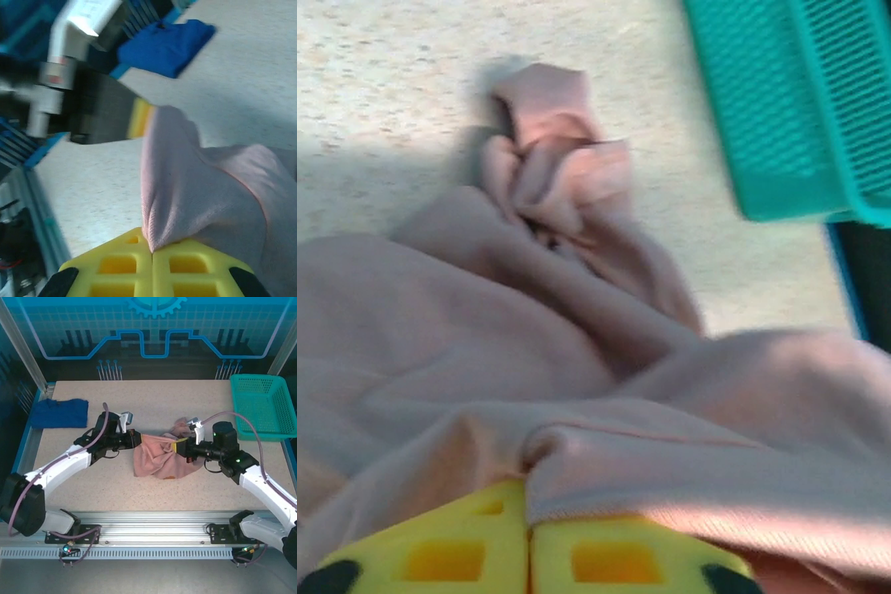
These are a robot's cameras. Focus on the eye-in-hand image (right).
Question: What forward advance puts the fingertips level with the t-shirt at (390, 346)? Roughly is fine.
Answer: 10 cm.

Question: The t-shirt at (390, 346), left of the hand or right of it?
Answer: Left.

